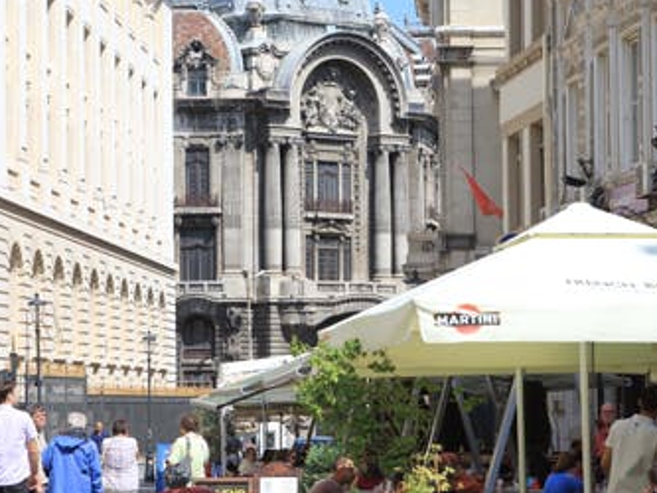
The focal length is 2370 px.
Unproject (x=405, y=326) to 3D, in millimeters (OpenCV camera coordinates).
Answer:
(478, 496, 14720)

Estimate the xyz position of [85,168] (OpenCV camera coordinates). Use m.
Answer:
(-7.90, -2.54, 77.26)

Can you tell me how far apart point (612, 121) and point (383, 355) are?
21.8 metres

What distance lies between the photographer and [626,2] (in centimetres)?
3725

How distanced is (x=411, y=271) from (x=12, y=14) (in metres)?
12.8

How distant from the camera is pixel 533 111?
157 ft

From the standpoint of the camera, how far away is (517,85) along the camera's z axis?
50.0 meters

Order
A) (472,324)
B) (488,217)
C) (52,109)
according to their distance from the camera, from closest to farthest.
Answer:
(472,324), (488,217), (52,109)

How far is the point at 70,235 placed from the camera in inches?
2878

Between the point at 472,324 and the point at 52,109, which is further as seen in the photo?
the point at 52,109

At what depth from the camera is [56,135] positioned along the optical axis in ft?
235

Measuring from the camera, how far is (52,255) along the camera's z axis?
70.6 m

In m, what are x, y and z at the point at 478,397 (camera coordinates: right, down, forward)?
(1.27, 1.28, 20.04)

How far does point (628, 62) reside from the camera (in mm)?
37923

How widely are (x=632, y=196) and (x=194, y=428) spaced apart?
10561mm

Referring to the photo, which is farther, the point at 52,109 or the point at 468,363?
the point at 52,109

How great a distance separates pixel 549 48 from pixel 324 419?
26337mm

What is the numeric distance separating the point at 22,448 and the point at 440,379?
12.0 feet

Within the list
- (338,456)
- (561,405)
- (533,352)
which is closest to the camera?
(533,352)

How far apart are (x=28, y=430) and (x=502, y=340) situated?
7.28m

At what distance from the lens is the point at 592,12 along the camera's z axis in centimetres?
3987

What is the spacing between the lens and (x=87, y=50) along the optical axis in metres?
77.9

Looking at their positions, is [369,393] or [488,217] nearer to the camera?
[369,393]
